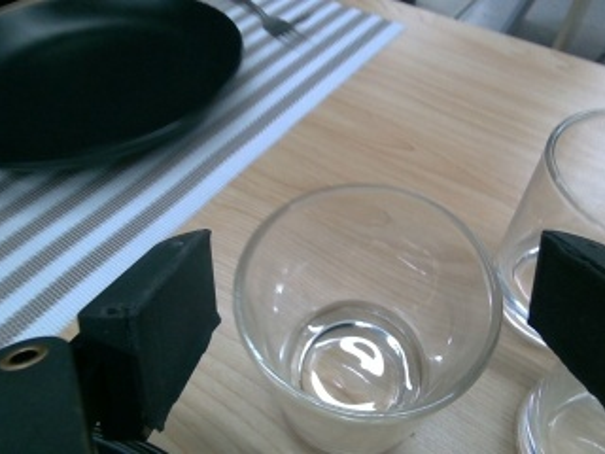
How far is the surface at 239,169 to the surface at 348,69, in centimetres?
About 13.4 centimetres
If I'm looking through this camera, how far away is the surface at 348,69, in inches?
About 12.8 inches
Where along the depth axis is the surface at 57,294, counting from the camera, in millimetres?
About 212 millimetres
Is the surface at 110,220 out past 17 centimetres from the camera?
Yes
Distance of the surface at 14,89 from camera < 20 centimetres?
No
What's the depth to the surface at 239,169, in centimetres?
About 26.0 centimetres
